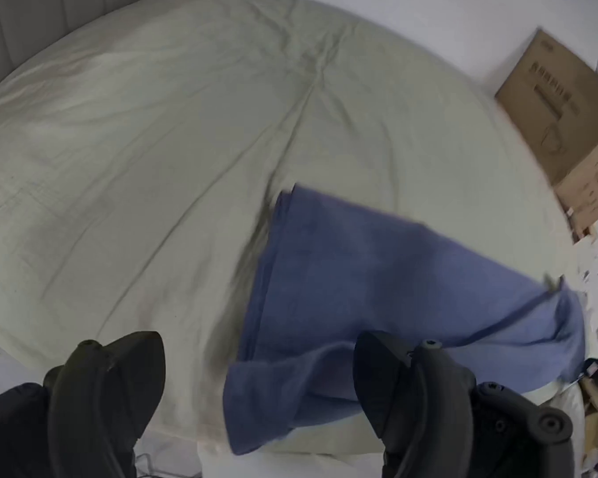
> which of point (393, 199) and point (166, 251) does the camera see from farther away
Point (393, 199) is farther.
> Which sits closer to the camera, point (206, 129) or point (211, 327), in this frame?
Point (211, 327) is nearer the lens.
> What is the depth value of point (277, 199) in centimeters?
That's 18.6 cm.
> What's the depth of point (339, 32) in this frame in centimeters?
Around 46.9 cm.
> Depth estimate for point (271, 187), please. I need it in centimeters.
I'd estimate 19.4 cm.
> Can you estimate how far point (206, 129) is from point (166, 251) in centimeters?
About 12.2 cm apart.
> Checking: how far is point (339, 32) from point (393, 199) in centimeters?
Around 51.0 cm, point to point.
